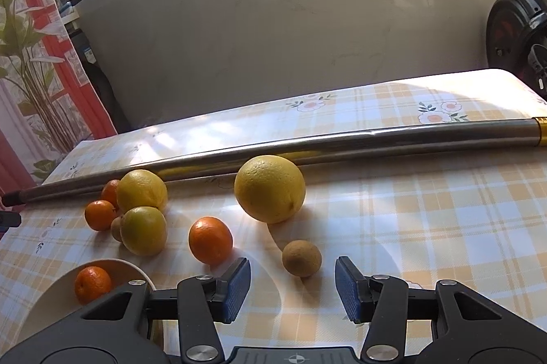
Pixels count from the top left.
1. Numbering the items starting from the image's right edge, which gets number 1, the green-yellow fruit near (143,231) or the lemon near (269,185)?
the lemon
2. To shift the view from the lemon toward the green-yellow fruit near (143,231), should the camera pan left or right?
left
